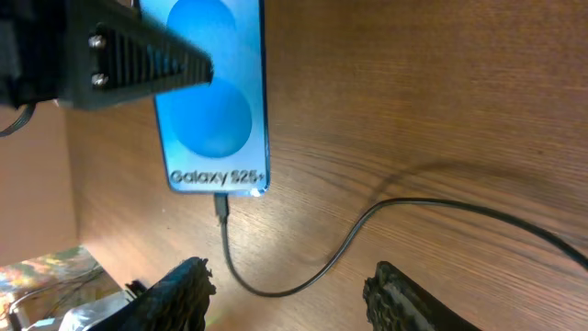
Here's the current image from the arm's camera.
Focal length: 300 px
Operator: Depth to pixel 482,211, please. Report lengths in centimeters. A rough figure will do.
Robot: 20
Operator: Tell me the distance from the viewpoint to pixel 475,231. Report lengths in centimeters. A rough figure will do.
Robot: 21
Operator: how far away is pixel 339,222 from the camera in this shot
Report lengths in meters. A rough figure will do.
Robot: 0.28
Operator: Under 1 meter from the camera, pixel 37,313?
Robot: No.
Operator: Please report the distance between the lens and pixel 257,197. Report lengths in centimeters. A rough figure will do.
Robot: 34
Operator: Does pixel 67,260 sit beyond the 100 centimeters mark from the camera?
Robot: Yes.
